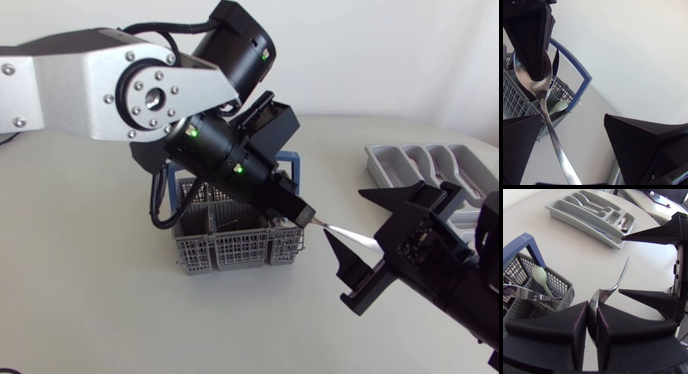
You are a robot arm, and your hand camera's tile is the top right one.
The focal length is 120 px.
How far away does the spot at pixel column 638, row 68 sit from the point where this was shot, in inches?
27 inches
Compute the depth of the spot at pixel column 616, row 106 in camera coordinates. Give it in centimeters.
78 centimeters
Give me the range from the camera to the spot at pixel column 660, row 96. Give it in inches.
26 inches
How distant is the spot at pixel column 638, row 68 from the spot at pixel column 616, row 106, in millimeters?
290 millimeters
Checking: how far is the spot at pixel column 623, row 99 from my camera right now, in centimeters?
76 centimeters
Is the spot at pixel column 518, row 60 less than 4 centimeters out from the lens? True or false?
false
